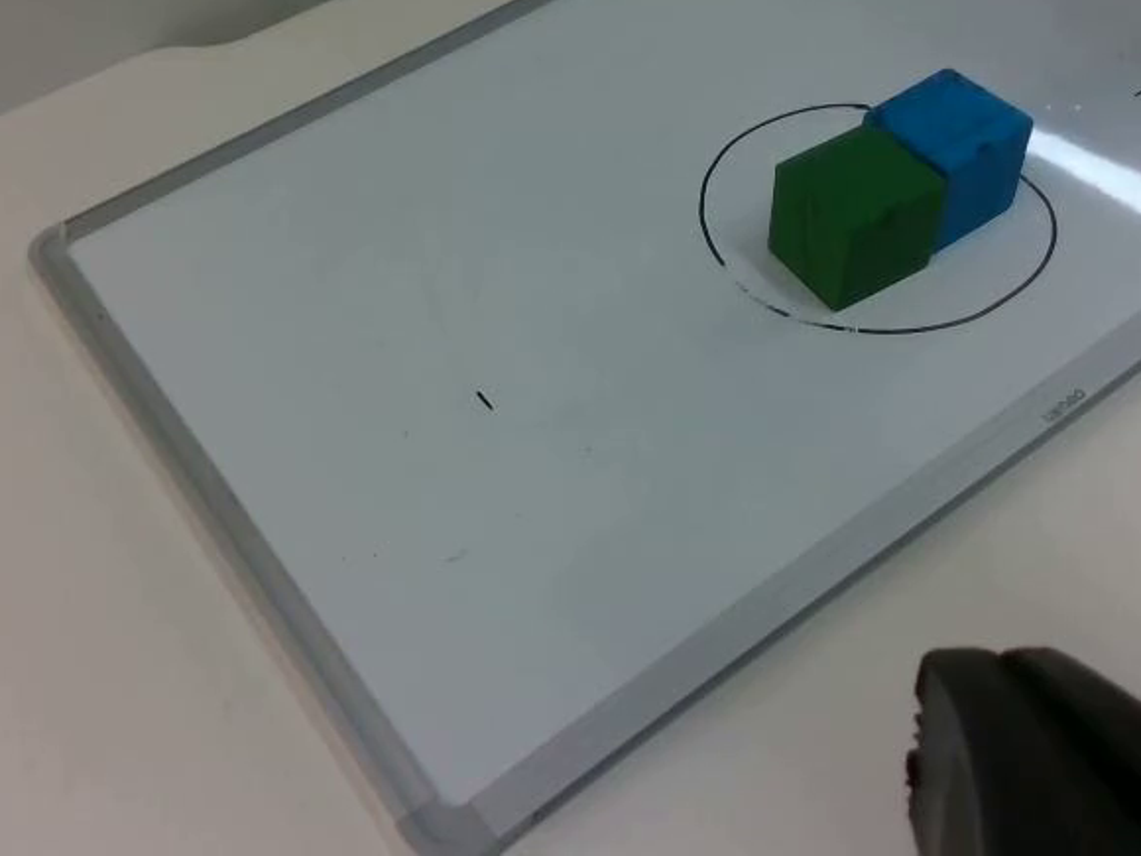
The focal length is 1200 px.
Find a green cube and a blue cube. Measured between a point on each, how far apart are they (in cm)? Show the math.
Green cube: at (854, 221), depth ≈ 48.1 cm
Blue cube: at (968, 132), depth ≈ 50.3 cm
Difference in the image plane ≈ 6.6 cm
Depth difference = 50.3 - 48.1 = 2.2 cm
Distance = sqrt(difference in the image plane^2 + depth difference^2) = sqrt(6.6^2 + 2.2^2) = 7.0 cm
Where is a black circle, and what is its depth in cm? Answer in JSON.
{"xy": [833, 107], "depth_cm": 60.4}
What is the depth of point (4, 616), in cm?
46.6
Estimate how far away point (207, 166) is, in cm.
63.2
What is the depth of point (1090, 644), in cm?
41.0
